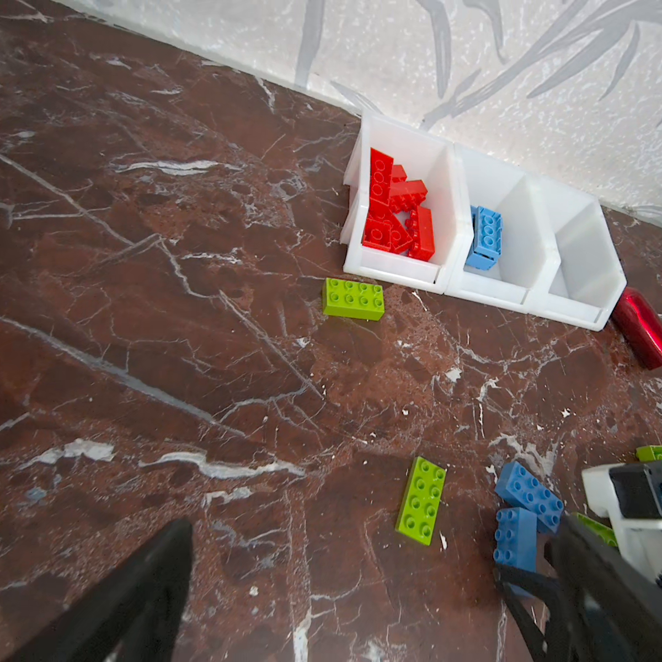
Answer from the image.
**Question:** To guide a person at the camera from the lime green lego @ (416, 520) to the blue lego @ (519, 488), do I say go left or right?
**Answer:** right

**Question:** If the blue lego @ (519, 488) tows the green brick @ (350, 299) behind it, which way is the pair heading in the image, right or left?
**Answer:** right

